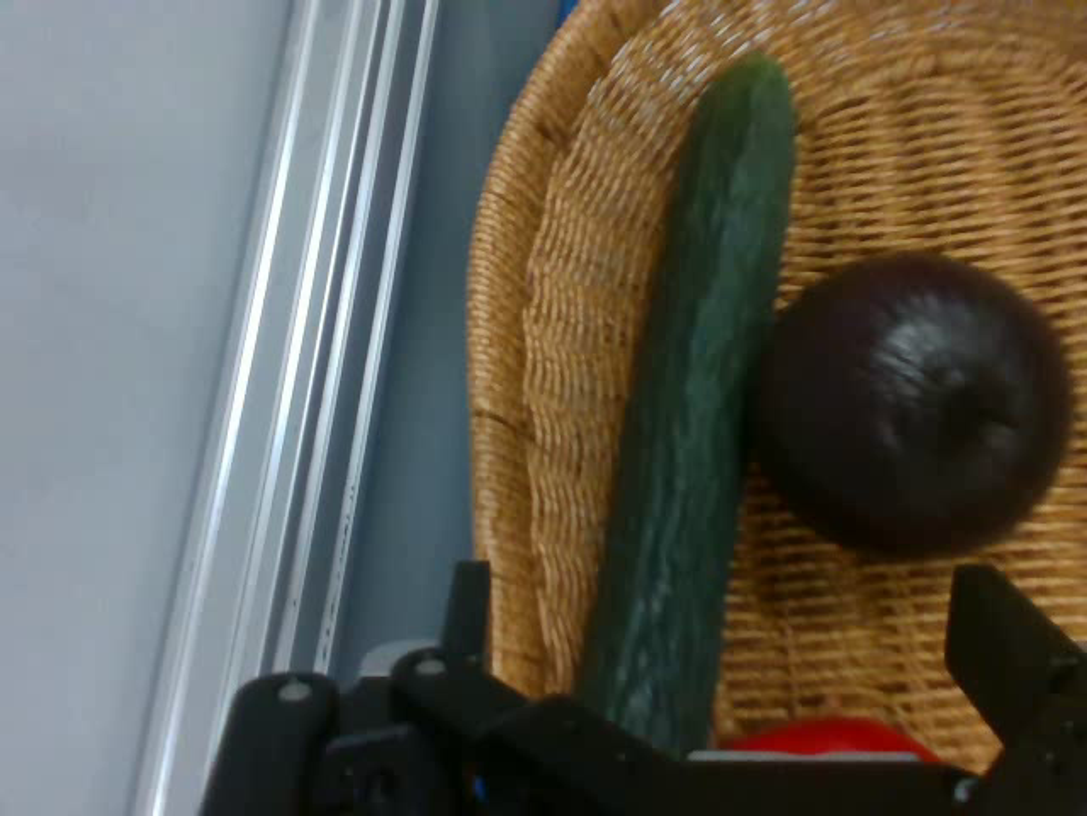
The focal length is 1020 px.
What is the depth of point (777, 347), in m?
0.28
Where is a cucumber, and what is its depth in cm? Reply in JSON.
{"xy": [697, 408], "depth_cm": 28.8}
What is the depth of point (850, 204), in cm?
34.1
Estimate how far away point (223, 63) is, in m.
0.50
